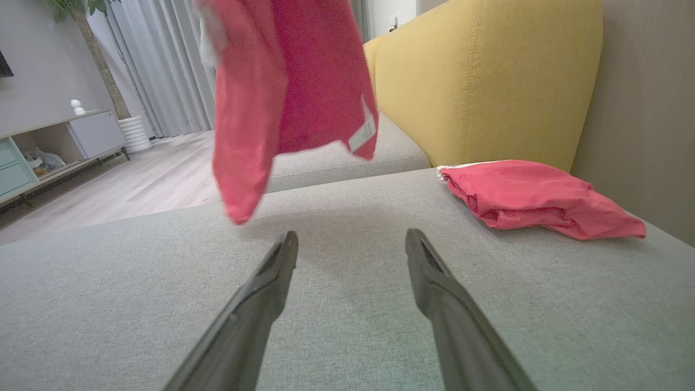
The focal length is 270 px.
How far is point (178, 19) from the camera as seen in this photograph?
9.505 ft

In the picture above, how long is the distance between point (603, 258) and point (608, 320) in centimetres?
7.6

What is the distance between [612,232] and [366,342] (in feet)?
0.841

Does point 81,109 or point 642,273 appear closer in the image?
point 642,273

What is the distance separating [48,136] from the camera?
78.04 inches

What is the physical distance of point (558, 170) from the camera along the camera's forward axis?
1.077 feet

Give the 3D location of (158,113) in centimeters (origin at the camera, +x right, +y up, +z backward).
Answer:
(-240.7, 131.6, -332.7)

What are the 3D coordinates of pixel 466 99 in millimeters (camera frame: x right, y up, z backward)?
(241, 240, -543)

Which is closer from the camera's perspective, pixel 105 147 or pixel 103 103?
pixel 105 147

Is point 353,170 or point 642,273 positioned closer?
point 642,273

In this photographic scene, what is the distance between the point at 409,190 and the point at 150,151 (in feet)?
10.759

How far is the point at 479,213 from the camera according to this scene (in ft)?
0.915

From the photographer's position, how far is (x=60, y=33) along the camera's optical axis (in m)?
2.228

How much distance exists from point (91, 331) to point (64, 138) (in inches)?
109.60

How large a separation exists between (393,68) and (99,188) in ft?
7.277

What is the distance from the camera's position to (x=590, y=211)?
0.814 feet

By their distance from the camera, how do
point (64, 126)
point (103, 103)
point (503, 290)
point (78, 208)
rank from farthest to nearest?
point (103, 103), point (64, 126), point (78, 208), point (503, 290)

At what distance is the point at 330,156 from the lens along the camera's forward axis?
67.4 cm

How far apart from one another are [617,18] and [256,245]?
2.519ft

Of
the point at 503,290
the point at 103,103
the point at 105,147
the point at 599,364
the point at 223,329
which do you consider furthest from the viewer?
the point at 103,103

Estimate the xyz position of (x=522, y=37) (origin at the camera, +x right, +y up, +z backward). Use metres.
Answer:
(0.317, 0.328, -0.475)

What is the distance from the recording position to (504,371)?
0.055 metres

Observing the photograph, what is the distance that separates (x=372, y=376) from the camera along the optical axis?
17.3 cm
